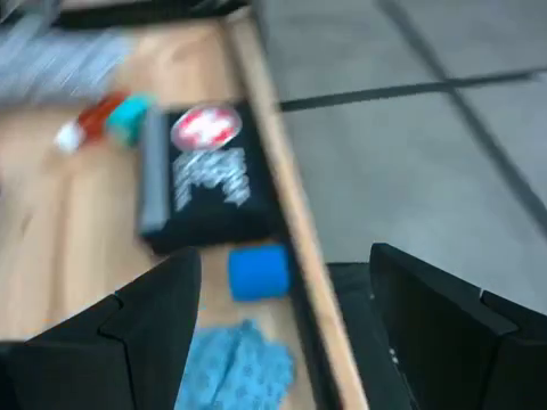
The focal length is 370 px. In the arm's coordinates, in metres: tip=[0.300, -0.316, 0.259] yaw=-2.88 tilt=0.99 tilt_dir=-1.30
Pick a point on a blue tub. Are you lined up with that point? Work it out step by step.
Blue tub: pixel (259, 273)
Spot straight below the gripper: (279, 403)
Offset right in the image ≈ -0.017 m
Offset up in the image ≈ 0.100 m
Image right, in the arm's axes = (cos(yaw), sin(yaw)) = (cos(-2.88), sin(-2.88)) = (-0.966, -0.259)
Image up, in the arm's axes = (-sin(yaw), cos(yaw)) = (0.259, -0.966)
Move = offset right × image right + offset up × image up = -0.017 × (-0.966, -0.259) + 0.100 × (0.259, -0.966) = (0.042, -0.092) m
Goal = tip + move = (0.300, -0.316) + (0.042, -0.092) = (0.342, -0.408) m
Distance to move = √(0.042² + (-0.092)²) = 0.101 m
Lined up (within 0.02 m)? 0.101 ≥ 0.02, so no
